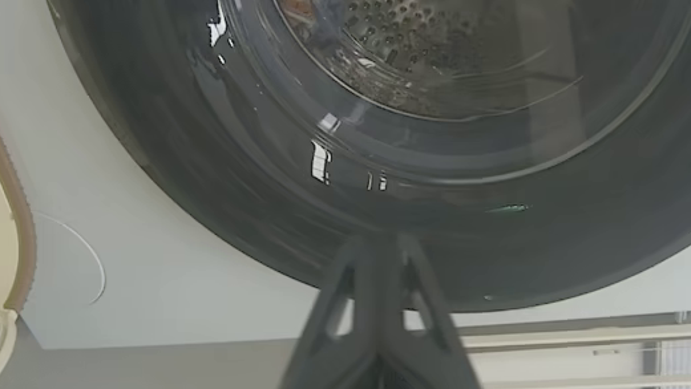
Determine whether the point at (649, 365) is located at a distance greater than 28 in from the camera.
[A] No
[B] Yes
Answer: [B]
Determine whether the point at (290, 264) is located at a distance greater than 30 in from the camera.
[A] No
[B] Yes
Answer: [A]
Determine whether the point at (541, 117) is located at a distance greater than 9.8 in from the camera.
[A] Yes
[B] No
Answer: [A]
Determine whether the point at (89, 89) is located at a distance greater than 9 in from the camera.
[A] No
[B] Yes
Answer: [B]
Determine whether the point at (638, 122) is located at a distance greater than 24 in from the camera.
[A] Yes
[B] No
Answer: [B]
